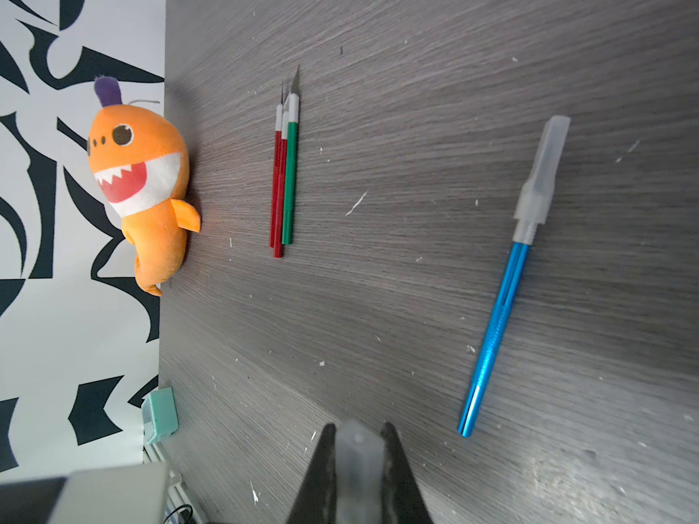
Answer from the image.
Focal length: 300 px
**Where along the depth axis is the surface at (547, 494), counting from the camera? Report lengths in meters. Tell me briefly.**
About 0.131 metres from the camera.

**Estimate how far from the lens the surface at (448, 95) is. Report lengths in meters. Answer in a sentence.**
It's 0.166 metres away.

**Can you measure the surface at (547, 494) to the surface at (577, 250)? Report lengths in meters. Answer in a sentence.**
I'd say 0.103 metres.

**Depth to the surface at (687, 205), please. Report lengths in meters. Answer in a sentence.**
I'd say 0.102 metres.

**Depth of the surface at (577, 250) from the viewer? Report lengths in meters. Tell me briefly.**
Around 0.124 metres.

